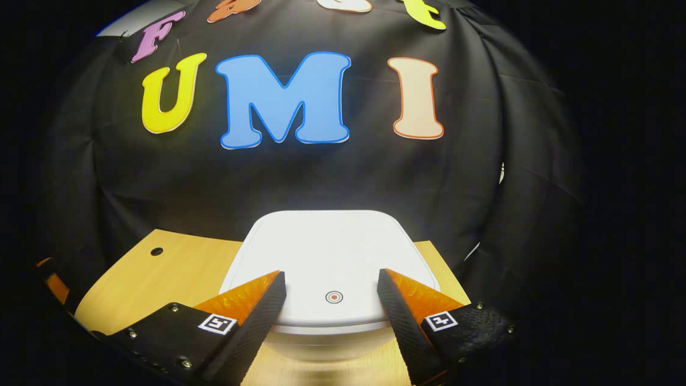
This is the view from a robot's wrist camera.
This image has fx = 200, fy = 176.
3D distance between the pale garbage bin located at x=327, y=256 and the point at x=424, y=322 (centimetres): 14.1
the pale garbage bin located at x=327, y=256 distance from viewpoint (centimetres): 19.6
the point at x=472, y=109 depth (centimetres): 47.3
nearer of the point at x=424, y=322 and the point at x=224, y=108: point at x=424, y=322
